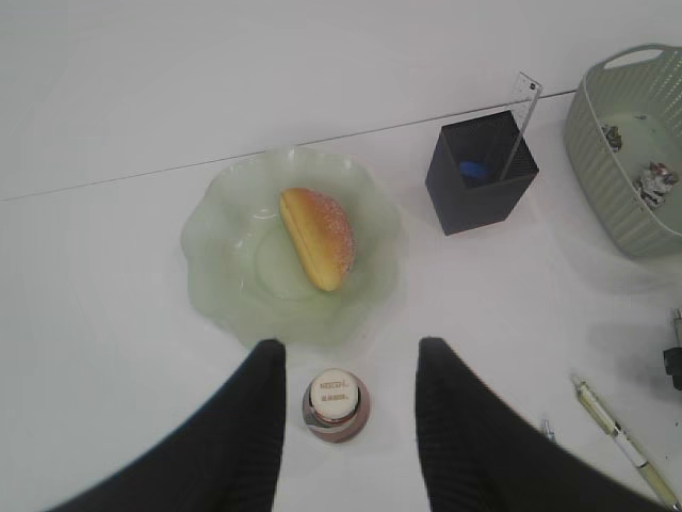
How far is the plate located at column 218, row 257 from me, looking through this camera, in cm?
53.1 centimetres.
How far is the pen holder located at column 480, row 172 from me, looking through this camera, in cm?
55.4 centimetres.
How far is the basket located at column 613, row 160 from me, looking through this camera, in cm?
50.6 centimetres.
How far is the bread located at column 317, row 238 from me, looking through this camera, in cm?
50.5 centimetres.
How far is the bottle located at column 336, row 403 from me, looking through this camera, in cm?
34.9 centimetres.
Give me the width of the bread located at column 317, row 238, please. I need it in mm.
57 millimetres.
